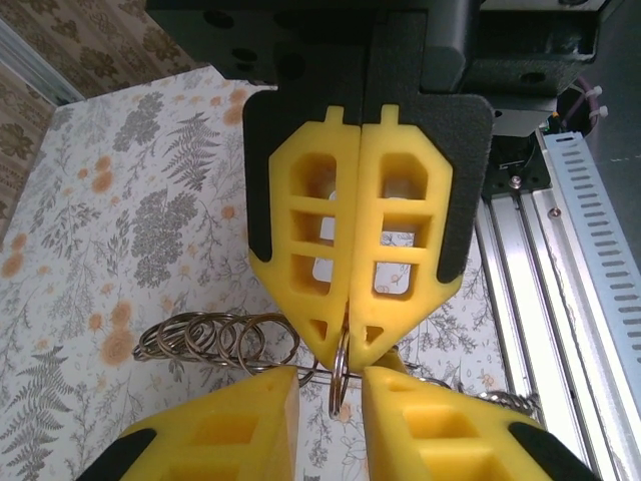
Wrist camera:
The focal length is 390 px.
Is the gap between the camera and the point at (430, 344) smaller than 850 mm?
yep
Is it the case that the point at (34, 57) is closer to the camera than the point at (282, 46)?
nope
Between the point at (491, 100) and the point at (522, 217), which is further from where the shot was taken?
the point at (522, 217)
What distance separates the point at (408, 346) from the camera?
about 382 mm
How far away does the point at (103, 213) sit from the point where this was shot?
about 585 mm
The point at (103, 213) from the point at (491, 100), distance?
about 607 mm
